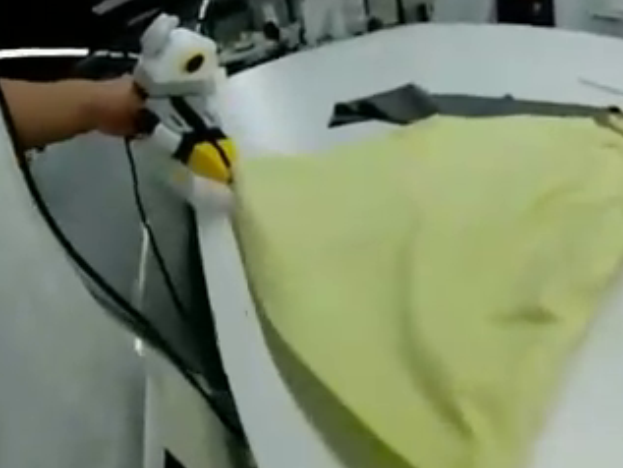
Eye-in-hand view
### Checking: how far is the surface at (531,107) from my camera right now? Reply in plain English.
The surface at (531,107) sits 434mm from the camera.

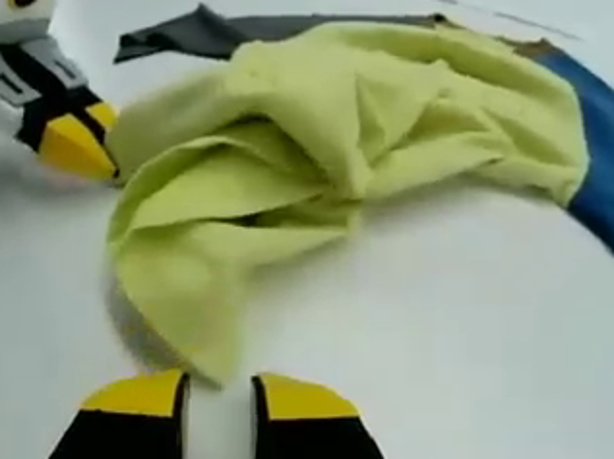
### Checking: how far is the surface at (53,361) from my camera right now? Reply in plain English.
The surface at (53,361) sits 133mm from the camera.

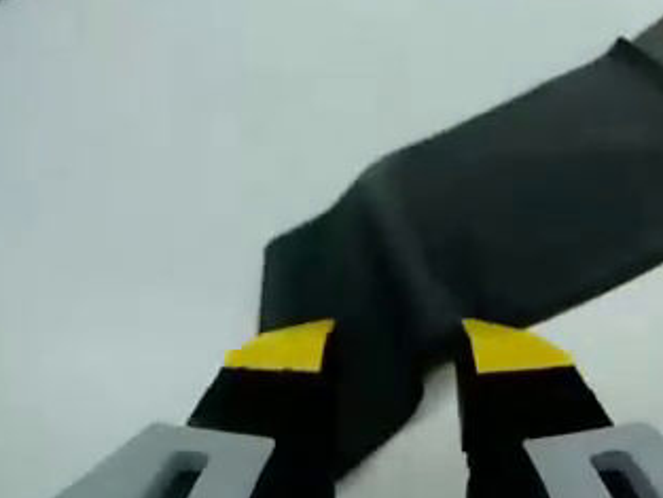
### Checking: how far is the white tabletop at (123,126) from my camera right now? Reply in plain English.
The white tabletop at (123,126) sits 304mm from the camera.

